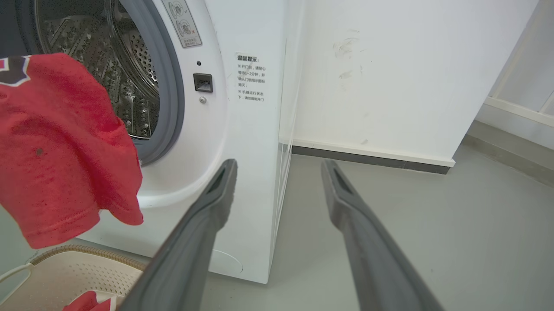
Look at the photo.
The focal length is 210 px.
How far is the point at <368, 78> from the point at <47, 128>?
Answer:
32.6 inches.
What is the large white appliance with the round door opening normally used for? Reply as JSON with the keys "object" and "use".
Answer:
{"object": "washing machine", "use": "washing clothes"}
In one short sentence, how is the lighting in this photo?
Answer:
The scene is brightly and fairly evenly lit.
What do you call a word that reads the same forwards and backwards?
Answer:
A palindrome
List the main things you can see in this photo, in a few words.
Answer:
Front-loading machine, red cloth, basket, gripper fingers, floor
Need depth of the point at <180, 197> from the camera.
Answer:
14.3 inches.
